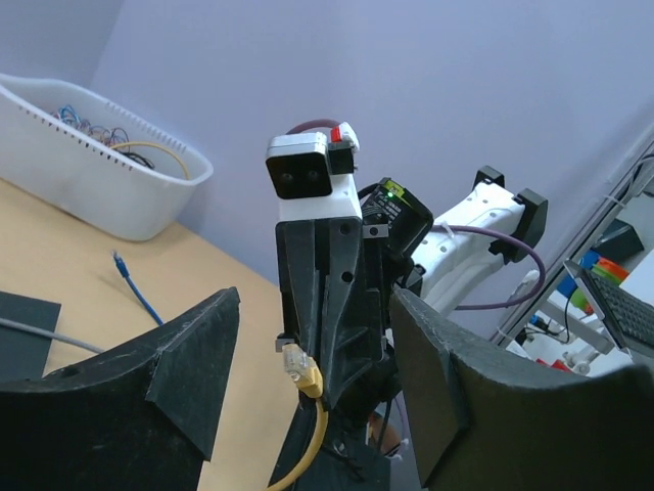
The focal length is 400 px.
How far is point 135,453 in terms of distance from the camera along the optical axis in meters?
0.073

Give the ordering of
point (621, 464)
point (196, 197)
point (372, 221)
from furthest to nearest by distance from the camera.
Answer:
1. point (196, 197)
2. point (372, 221)
3. point (621, 464)

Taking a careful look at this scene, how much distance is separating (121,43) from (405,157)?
2.060ft

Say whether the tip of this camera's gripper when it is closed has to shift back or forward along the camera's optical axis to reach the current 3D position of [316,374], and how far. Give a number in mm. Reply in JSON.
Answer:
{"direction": "forward", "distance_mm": 42}

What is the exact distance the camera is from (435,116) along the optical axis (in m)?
0.777

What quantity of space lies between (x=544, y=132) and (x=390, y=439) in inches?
24.63

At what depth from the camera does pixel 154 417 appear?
0.081 metres

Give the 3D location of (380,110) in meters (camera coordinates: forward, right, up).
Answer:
(0.788, 0.100, 0.277)

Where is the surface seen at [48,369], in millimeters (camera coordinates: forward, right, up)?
(402, -286, -120)

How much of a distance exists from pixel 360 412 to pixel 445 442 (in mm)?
532

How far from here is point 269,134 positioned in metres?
0.826

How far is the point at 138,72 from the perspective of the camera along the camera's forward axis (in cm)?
82.5

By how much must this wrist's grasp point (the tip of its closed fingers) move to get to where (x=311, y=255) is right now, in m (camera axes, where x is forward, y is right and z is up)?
(0.111, -0.006, 0.014)

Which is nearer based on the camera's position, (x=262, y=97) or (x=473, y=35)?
(x=473, y=35)

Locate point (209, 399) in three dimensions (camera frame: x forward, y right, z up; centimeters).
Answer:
(11.6, -3.5, -4.3)

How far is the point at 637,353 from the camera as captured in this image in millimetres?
591

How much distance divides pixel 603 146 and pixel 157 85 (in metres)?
0.897

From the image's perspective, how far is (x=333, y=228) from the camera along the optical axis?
0.265 metres

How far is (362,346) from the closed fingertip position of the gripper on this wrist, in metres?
0.130

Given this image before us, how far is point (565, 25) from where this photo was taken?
2.333ft

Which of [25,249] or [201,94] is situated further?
[201,94]

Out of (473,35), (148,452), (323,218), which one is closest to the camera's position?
(148,452)

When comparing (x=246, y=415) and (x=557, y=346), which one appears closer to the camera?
(x=246, y=415)

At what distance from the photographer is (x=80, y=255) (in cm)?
58.3

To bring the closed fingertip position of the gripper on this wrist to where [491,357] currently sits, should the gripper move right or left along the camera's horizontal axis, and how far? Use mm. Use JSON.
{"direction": "right", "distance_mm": 39}

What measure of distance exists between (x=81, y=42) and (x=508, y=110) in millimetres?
827

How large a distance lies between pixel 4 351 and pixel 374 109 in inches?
26.94
